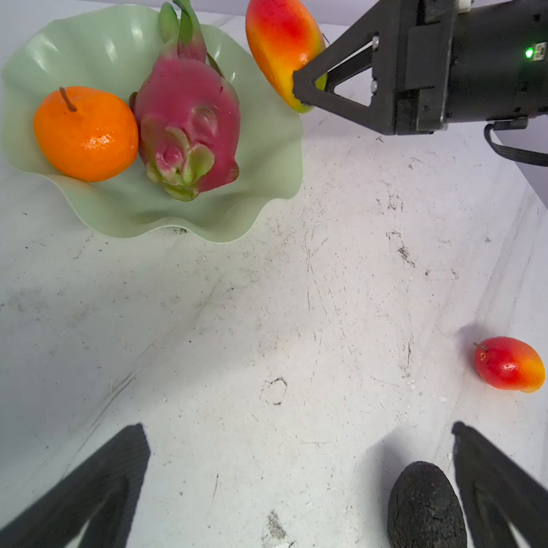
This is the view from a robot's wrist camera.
1. Turning the photo 90 degrees so its right edge becomes the bottom, would the orange at (86, 130) be below or above the gripper?
Above.
2. Would the left-right distance between the orange at (86, 130) and the dragon fruit at (186, 105) start shrinking if the orange at (86, 130) rolled toward the left of the picture?
No.
3. Which gripper side, right or left, should face away from the dragon fruit at (186, 105) for a sideways push, as the camera sees it?
Right.
4. If you counted objects on each side of the photo's vertical midline, which side's count, right or left, would leave out the fruit bowl at (97, 50)?
Right.
